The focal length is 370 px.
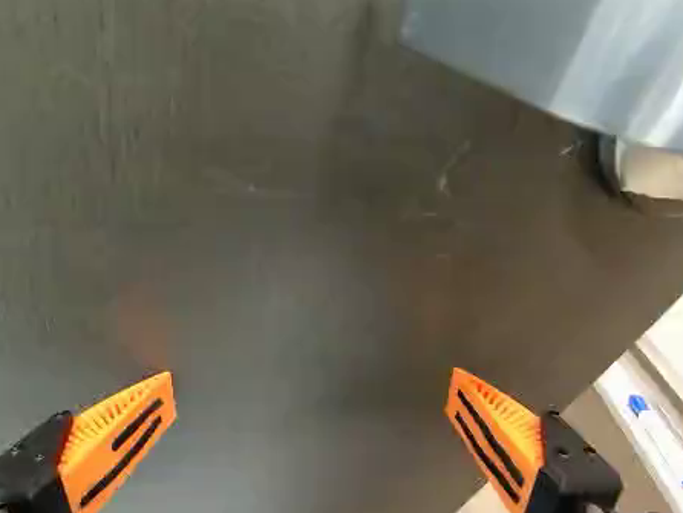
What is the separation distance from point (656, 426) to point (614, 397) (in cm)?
5.5

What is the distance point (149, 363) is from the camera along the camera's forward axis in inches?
6.02

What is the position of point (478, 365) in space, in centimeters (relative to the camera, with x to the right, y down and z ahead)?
(7.3, 6.0, 20.2)

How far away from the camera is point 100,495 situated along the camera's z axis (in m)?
0.111

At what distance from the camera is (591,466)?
113 millimetres

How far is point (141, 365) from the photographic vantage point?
15.2 centimetres

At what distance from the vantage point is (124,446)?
0.128 m

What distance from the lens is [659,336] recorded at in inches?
21.55

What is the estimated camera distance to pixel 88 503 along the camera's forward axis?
10.4cm

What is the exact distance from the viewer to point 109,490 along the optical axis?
4.59 inches

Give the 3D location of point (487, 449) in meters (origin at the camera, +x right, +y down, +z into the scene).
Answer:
(0.058, 0.078, 0.146)

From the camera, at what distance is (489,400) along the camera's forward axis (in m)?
0.151

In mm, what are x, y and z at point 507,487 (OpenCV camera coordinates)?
(59, 83, 129)
